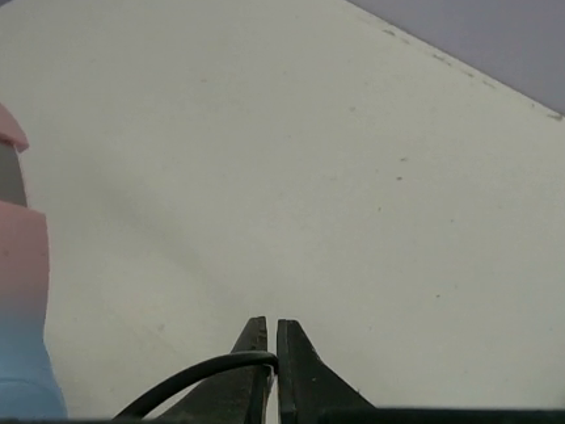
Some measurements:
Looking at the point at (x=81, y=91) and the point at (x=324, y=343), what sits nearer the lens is the point at (x=324, y=343).
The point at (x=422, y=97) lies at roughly 0.618 metres from the camera.
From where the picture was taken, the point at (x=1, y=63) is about 0.635 metres away.
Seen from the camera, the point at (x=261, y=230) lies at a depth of 0.508 metres.
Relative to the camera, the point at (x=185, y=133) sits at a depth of 0.577 metres.
